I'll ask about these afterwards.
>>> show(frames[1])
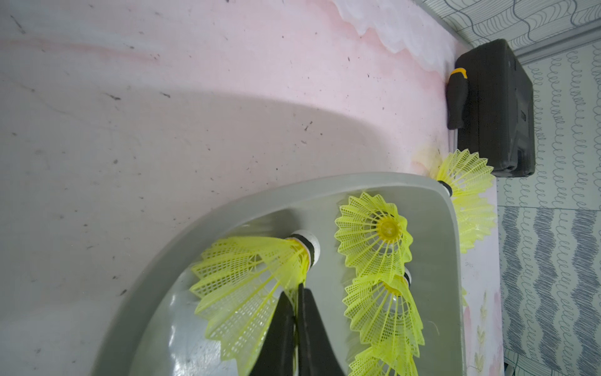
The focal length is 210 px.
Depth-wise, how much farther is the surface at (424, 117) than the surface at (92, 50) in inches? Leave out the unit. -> 7.6
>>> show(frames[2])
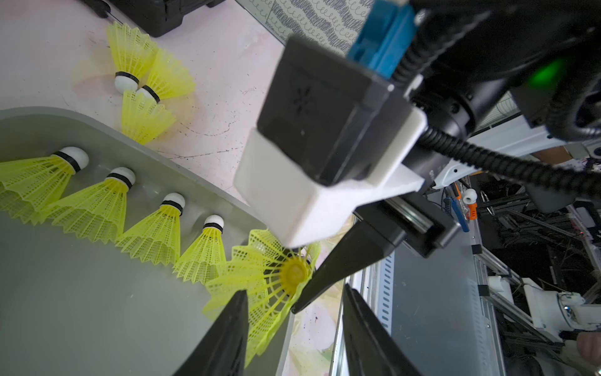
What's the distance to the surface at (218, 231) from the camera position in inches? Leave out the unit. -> 11.1
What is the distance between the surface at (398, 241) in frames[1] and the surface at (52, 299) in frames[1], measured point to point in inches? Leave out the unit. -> 7.8
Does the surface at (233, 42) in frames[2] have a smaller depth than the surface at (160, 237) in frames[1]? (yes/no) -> No.
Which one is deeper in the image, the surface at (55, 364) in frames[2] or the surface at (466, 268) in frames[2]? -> surface at (466, 268) in frames[2]
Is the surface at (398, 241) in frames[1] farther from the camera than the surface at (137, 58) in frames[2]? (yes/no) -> No.
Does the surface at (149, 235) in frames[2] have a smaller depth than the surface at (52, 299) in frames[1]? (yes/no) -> No.
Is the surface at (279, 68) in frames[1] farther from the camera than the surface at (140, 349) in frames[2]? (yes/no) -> No.
